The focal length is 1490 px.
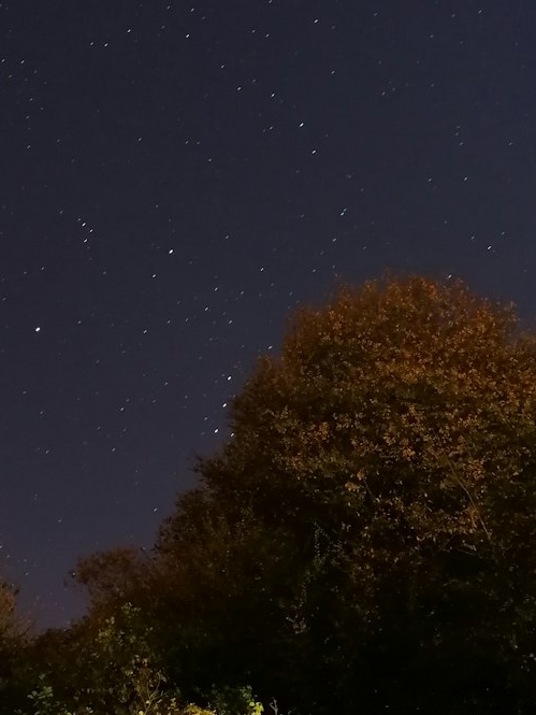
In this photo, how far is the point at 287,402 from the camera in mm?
26739

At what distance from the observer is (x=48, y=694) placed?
16766mm

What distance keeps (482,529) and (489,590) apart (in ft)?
4.73

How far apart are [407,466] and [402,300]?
3.74 metres

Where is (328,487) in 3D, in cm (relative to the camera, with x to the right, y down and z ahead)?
(104, 224, 2555)

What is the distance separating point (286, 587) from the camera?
2398cm

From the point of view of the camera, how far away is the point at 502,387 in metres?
25.6

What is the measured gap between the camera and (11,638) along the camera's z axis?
1286 inches

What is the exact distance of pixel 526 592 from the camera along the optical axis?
73.7 feet

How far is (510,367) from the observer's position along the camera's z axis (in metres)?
26.3

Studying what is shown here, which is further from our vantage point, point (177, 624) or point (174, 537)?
point (174, 537)

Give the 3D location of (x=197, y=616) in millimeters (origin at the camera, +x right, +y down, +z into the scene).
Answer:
(-1134, 4142, 23674)

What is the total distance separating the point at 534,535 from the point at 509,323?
521 cm

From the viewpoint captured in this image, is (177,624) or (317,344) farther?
(317,344)

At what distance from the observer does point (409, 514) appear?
24.2 meters

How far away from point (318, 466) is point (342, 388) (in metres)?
1.59

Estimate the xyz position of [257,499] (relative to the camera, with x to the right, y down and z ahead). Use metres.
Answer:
(-0.19, 2.54, 26.56)

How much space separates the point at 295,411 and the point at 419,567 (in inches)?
164

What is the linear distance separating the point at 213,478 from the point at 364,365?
370 cm

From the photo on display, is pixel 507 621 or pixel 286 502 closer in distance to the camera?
pixel 507 621

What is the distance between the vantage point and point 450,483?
2454 centimetres
